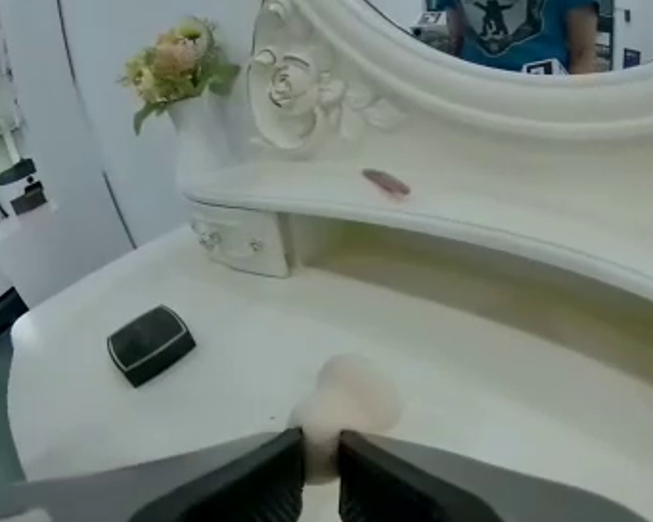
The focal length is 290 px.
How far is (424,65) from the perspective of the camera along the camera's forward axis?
0.23m

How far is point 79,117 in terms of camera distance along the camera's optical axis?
95.9 centimetres

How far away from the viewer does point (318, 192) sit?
256mm

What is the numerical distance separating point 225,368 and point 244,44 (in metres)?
0.45

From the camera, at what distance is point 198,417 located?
168 millimetres

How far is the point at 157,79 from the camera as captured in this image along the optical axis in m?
0.34

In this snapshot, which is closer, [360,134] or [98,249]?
[360,134]

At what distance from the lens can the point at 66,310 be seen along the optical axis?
29.9cm

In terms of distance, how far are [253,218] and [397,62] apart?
20.1 centimetres

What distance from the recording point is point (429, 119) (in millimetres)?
255

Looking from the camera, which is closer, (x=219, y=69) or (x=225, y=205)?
(x=225, y=205)

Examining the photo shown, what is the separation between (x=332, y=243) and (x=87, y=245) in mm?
1384

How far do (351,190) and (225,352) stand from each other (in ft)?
0.57

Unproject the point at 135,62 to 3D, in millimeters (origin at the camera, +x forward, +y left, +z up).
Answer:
(362, 295, 321)

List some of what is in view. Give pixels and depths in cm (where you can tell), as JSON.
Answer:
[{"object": "pale pinkish round sponge", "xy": [351, 389]}, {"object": "pink stick", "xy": [383, 182], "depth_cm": 24.7}, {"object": "compact", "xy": [152, 343], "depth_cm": 20.9}]

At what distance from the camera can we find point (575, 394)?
5.86 inches

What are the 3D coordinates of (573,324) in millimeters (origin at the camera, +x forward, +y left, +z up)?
(203, -215, -49)
